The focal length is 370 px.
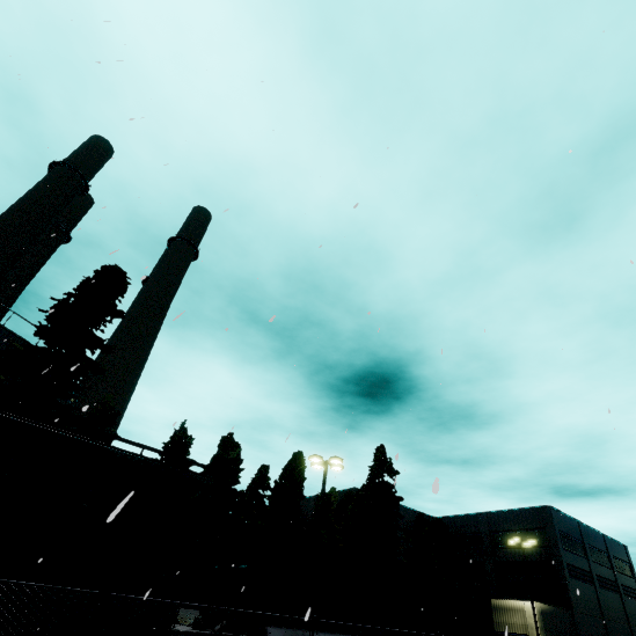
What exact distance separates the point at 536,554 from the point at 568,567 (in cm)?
310

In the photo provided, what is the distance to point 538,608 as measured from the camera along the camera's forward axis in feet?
101

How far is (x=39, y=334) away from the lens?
771 inches

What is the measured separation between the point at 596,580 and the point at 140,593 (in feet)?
178

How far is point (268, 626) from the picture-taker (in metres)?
9.85

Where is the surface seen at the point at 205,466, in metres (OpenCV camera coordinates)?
(-3.32, 4.49, 10.94)

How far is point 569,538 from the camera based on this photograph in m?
40.9

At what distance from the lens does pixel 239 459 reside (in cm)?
3861

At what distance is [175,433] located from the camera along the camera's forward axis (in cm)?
4287

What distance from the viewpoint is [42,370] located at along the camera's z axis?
67.1 ft

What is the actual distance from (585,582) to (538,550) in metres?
6.40

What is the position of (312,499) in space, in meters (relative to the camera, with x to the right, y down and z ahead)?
(-0.75, 25.27, 49.33)

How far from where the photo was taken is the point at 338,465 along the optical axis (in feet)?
75.2

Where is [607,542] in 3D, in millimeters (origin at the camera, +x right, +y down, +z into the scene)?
(39528, 30996, 46733)

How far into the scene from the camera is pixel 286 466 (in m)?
37.4
